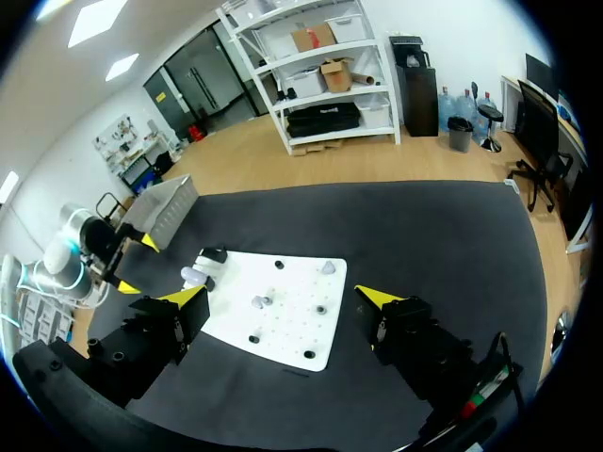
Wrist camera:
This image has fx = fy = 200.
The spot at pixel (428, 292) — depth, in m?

~0.20 meters

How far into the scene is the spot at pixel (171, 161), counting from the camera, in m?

~3.75 meters

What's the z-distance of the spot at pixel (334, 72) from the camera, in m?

~1.22 meters

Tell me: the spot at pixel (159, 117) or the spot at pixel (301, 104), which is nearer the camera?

the spot at pixel (301, 104)

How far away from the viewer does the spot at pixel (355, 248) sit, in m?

~0.29 meters

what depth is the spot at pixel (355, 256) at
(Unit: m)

~0.28 meters

